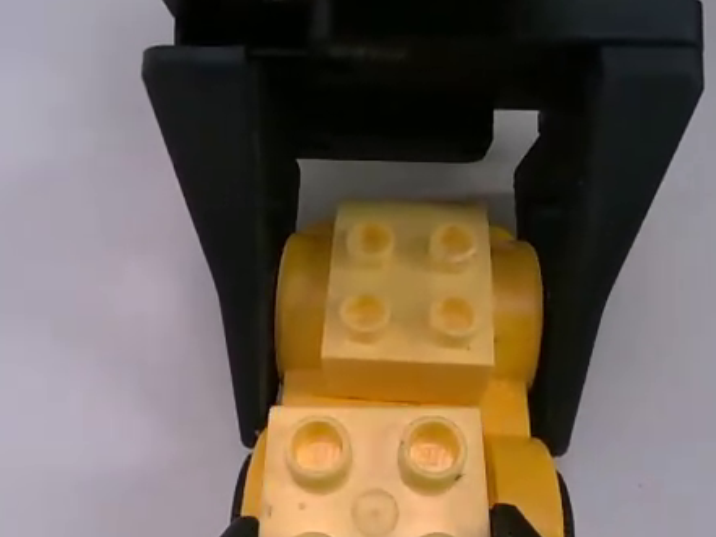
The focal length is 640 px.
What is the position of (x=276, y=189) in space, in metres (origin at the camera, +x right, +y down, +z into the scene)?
(-0.017, -0.016, 0.133)

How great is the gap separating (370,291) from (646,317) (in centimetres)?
8.8

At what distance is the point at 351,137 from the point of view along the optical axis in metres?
0.162

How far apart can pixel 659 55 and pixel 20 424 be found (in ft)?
0.531

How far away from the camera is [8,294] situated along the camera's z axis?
0.591ft

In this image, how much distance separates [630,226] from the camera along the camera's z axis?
0.381 ft

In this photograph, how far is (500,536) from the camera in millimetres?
79

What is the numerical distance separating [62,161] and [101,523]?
0.403ft

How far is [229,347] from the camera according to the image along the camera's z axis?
126mm

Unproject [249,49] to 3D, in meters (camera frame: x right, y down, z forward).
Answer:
(-0.019, -0.038, 0.115)

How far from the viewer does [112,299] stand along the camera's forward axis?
6.96 inches

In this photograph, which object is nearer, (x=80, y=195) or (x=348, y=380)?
(x=348, y=380)

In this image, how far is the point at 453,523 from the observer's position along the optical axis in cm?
8.3

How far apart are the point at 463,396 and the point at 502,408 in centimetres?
1.1

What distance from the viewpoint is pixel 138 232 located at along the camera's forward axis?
191mm

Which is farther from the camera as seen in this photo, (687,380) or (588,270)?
(687,380)

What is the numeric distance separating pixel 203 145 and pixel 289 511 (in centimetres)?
6.5

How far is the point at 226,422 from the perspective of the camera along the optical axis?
153 millimetres

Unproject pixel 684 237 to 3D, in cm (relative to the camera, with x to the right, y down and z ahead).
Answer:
(9.3, -0.9, 17.8)

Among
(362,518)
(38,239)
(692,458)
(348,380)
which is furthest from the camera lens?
(38,239)

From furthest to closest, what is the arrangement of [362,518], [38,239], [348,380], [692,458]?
[38,239] > [692,458] > [348,380] > [362,518]

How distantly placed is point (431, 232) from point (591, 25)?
1.78 inches

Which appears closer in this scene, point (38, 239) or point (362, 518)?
point (362, 518)
